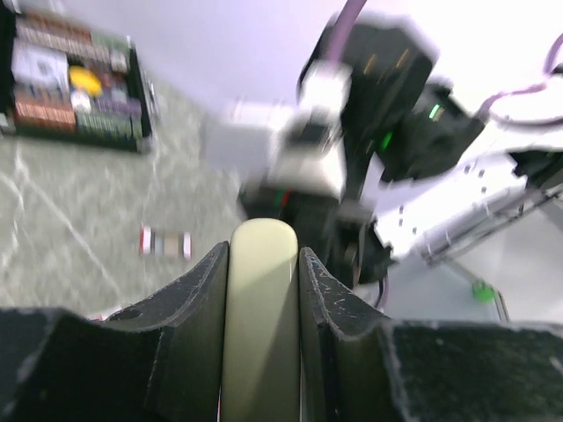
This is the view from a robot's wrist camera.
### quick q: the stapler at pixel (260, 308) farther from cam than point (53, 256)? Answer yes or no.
No

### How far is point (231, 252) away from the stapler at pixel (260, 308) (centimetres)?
Roughly 2.4 cm

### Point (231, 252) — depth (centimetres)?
Roughly 13.1 cm

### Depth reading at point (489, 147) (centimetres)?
Roughly 32.0 cm

